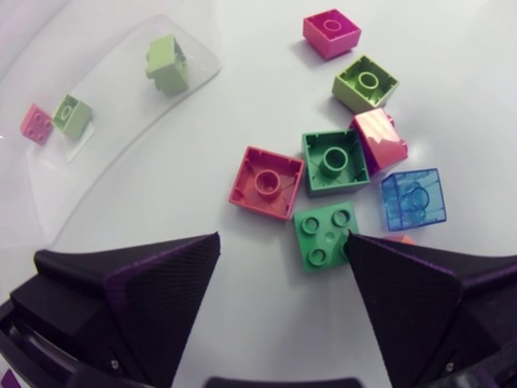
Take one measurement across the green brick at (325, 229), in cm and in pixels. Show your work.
Physical size: about 3.1 cm
Edge pixels: (321, 207), (333, 267)
Size in pixels = sqrt((333 - 321)^2 + (267 - 207)^2) = 61 px
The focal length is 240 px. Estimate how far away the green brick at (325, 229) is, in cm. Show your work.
Depth = focal length * physical size / size in pixels = 240 * 3.1 / 61 = 12.2 cm
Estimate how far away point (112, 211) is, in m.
0.14
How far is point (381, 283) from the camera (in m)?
0.07
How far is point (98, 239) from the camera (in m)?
0.14
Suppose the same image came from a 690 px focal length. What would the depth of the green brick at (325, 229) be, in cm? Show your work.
Depth = focal length * physical size / size in pixels = 690 * 3.1 / 61 = 35.1 cm
